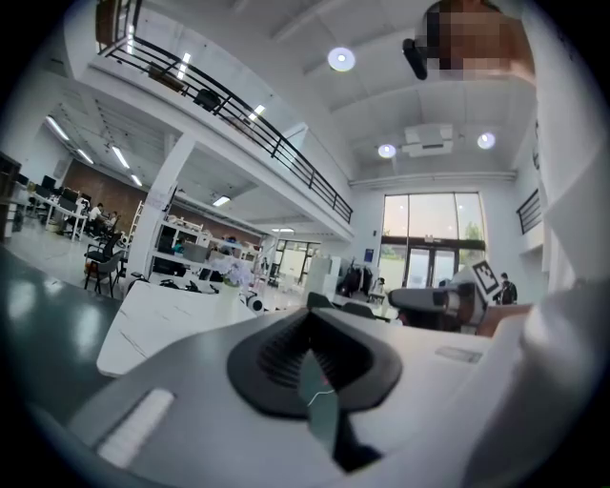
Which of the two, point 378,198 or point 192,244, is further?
point 378,198

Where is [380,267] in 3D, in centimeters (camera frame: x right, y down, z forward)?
(247.0, 96.2, 445.6)

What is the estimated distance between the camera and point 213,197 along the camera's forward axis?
337.0cm

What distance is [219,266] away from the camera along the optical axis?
1.306 ft

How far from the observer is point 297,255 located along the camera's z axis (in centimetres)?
641.7

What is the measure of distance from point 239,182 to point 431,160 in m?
6.14

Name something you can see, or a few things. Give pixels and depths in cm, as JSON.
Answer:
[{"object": "flowers", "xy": [234, 272], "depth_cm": 44.4}]

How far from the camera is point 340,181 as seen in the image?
4963mm

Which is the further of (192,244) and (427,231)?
(427,231)

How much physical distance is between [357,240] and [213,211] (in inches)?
176.62

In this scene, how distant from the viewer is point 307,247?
6276 mm

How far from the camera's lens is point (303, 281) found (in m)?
5.88

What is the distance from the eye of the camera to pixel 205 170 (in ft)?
8.47

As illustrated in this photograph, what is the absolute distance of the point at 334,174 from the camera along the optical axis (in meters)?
4.59

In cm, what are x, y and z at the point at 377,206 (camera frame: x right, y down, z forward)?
(263.2, -120.2, 495.4)

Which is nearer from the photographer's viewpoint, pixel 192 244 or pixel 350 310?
pixel 350 310

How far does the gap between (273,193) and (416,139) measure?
14.111ft

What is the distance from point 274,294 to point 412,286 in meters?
4.72
